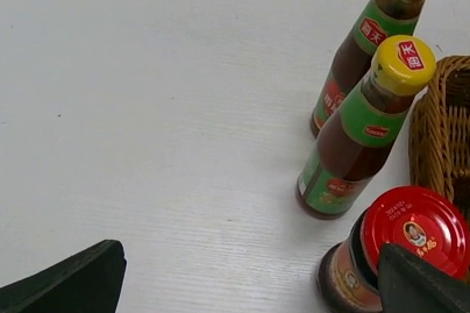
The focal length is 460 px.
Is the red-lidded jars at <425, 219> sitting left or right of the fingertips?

right

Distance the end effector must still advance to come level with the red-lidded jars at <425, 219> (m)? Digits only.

0.080

